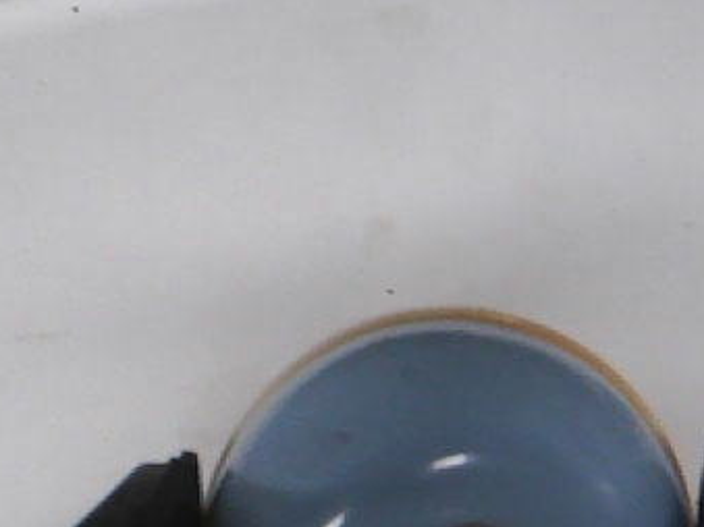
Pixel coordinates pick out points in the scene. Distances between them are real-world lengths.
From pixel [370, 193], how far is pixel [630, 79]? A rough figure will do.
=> About 7 cm
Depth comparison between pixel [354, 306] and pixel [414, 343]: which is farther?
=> Pixel [354, 306]
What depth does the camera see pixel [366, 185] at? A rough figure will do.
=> About 23 cm
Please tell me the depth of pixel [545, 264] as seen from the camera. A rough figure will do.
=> About 23 cm
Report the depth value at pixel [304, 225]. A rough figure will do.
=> About 23 cm
